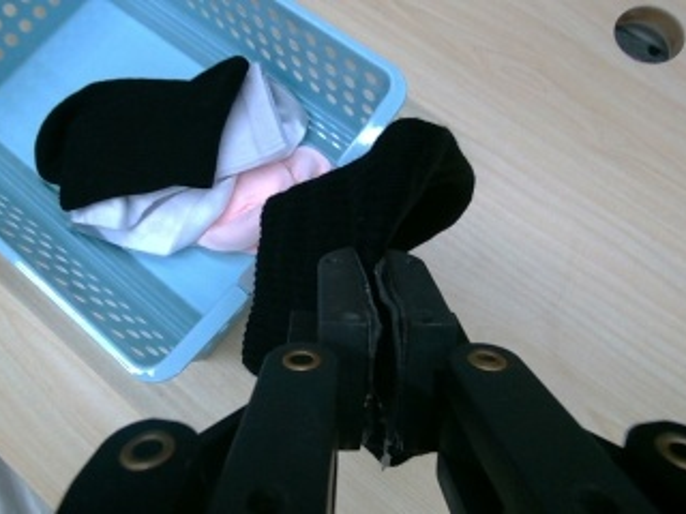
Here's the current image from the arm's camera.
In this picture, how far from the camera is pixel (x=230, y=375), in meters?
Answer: 0.300 m.
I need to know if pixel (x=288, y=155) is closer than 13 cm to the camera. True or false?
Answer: False.
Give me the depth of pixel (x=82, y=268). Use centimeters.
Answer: 29.5 cm.
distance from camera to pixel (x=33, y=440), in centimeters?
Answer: 29.3 cm.
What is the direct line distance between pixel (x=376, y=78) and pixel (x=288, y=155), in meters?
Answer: 0.079 m.
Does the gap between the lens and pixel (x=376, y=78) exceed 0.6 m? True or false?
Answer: False.
